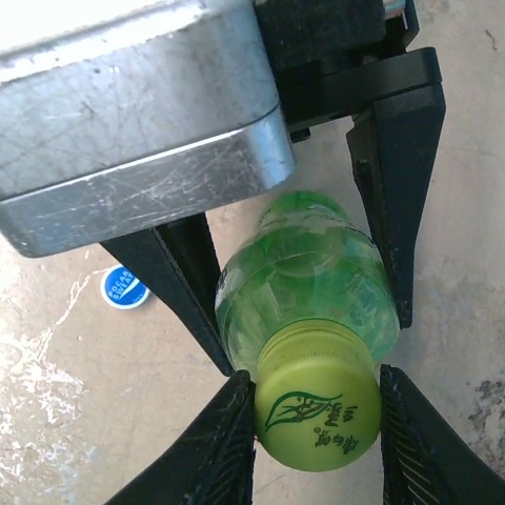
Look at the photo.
Operator: To start with the leftmost of the two items in the image, which should the arm pick up, the yellow-green cap at (318, 394) or the blue cap at (121, 289)?
A: the blue cap
B: the yellow-green cap
Robot: A
Operator: If depth keying removed only the more distant of the yellow-green cap at (318, 394) and the blue cap at (121, 289), would the blue cap at (121, 289) disappear from the picture?
A: yes
B: no
Robot: A
Operator: A point further along the ray from the blue cap at (121, 289) past the yellow-green cap at (318, 394) lies on which side of the yellow-green cap at (318, 394), left or right?
A: left
B: right
Robot: B
